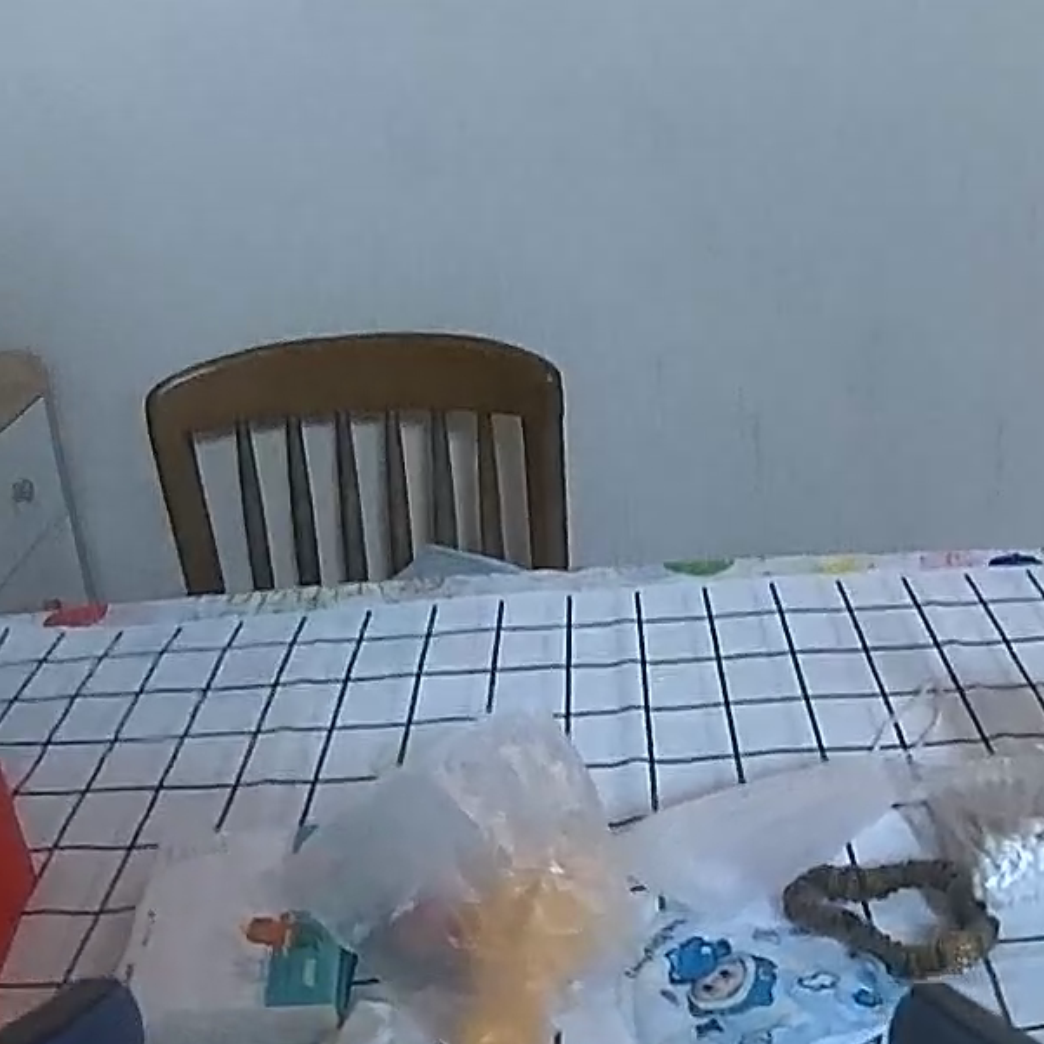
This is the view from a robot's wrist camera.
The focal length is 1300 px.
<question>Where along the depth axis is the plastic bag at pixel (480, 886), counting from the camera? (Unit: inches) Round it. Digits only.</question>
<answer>17</answer>
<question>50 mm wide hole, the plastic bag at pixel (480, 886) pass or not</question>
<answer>No.</answer>
